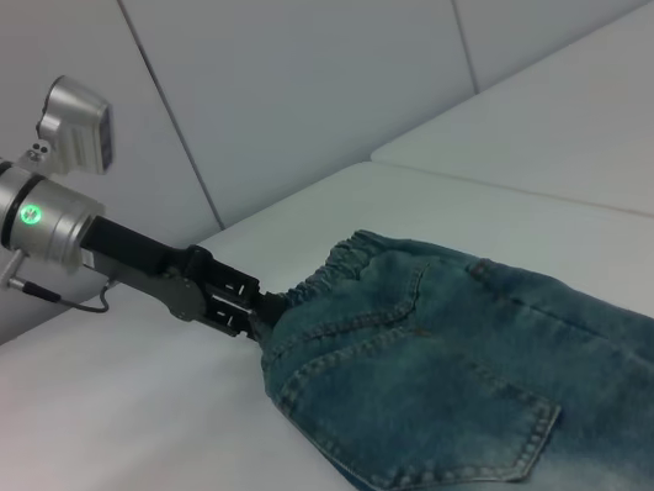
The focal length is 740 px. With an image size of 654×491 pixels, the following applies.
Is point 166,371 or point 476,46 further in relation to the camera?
point 476,46

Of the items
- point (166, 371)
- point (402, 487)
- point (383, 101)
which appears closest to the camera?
point (402, 487)

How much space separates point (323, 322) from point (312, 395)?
2.72 inches

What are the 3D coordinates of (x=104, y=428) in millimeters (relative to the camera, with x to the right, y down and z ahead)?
(-165, 136, 555)

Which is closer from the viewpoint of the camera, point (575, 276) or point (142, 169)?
point (575, 276)

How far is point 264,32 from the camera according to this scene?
2.760ft

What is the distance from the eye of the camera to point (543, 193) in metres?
0.65

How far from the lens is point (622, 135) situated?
70.0cm

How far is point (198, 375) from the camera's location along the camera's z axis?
57.7 centimetres

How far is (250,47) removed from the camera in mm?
838

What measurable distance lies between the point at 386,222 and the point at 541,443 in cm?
36.4

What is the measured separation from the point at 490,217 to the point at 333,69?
336 mm

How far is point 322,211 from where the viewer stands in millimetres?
817

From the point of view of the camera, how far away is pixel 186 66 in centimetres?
80.8

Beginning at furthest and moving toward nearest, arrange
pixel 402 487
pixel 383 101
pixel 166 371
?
pixel 383 101
pixel 166 371
pixel 402 487

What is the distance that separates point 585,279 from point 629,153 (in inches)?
8.18

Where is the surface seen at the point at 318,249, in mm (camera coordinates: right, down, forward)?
(-8, 4, 720)

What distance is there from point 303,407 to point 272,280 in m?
0.24

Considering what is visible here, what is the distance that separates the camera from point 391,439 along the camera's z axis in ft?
1.37

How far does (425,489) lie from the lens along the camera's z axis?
0.38 m

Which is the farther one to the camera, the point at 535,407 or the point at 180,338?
the point at 180,338

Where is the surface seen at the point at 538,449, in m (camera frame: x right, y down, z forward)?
(0.106, 0.102, 0.378)

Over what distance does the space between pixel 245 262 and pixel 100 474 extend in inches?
11.83
